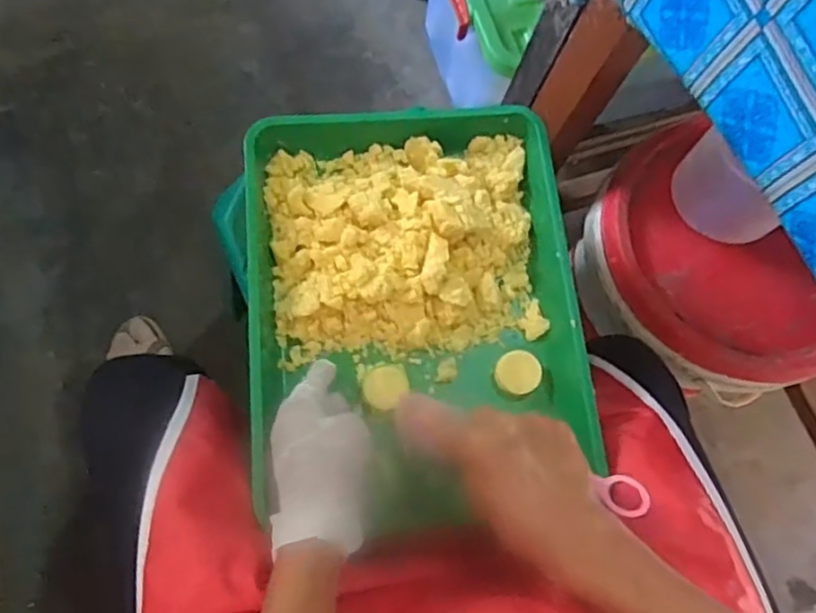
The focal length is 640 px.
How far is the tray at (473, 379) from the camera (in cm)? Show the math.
Edge pixels: (418, 110), (418, 529)
Real span ≈ 35.9 cm
Span in the image = 529 - 110 = 419 px
Depth = focal length · real span / span in the image = 640 · 35.9 / 419 = 54.8 cm
